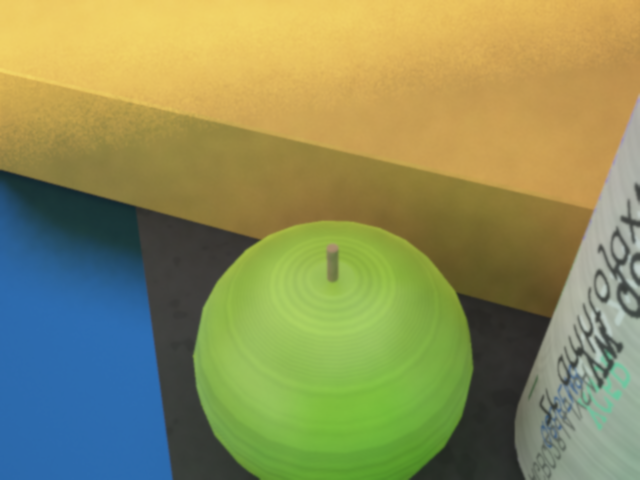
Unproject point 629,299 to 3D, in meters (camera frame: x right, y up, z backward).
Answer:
(0.054, -0.010, -0.125)

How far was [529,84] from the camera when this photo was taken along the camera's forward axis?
8.89 inches

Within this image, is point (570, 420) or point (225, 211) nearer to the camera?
point (570, 420)

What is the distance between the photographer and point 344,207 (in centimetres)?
22.5

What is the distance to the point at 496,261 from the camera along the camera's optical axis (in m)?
0.219

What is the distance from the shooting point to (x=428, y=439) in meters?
0.161

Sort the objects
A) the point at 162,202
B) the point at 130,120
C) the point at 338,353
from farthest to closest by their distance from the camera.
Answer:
the point at 162,202, the point at 130,120, the point at 338,353

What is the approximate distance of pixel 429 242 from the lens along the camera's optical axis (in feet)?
0.731

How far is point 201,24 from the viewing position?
251 millimetres

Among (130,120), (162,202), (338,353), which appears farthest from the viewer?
(162,202)

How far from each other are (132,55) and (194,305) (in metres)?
0.085

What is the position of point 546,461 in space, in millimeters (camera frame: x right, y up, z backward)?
(54, -53, -175)

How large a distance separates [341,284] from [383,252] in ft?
0.049

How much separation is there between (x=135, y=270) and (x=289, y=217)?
56 mm

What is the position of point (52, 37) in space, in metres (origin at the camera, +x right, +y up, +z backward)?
(-0.091, 0.069, -0.247)

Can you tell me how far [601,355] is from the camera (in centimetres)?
13.9

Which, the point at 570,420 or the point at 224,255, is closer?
the point at 570,420

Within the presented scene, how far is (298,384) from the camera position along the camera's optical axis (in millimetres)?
151

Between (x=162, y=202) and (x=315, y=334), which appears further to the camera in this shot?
(x=162, y=202)

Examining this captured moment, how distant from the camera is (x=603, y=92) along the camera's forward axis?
0.730 feet

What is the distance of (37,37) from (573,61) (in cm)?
17.9

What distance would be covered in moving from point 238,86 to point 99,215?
7.6cm

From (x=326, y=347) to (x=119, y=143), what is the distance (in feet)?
0.409
